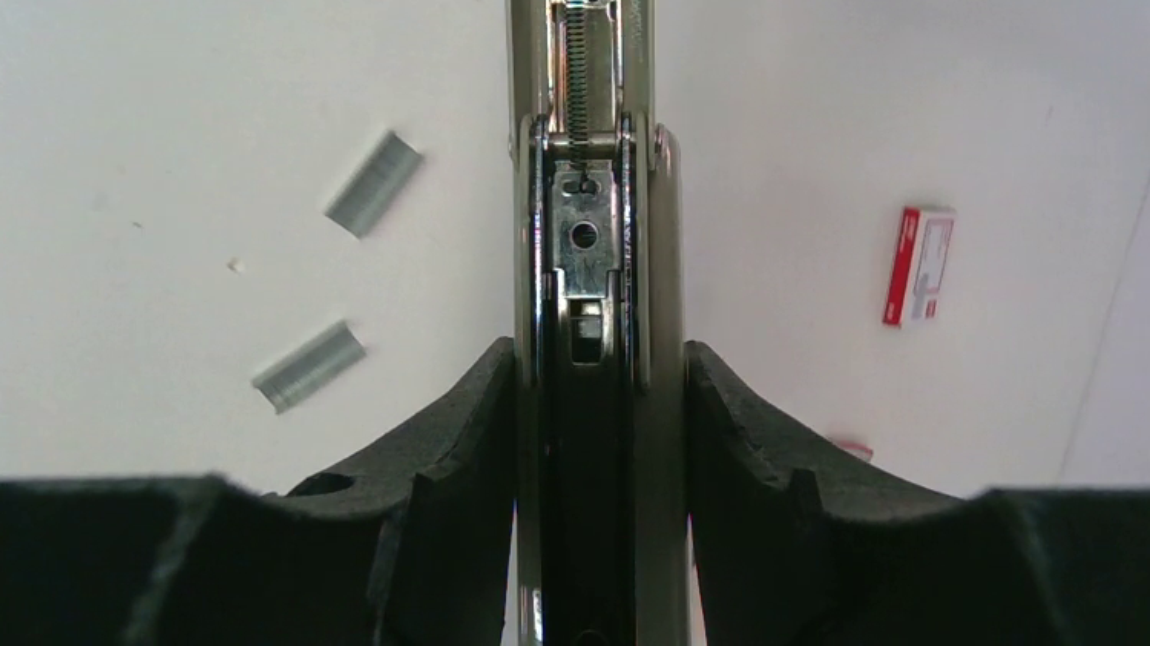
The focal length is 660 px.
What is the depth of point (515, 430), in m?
0.115
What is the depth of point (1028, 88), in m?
0.409
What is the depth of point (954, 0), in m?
0.355
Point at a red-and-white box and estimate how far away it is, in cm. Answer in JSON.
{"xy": [925, 220], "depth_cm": 36.5}
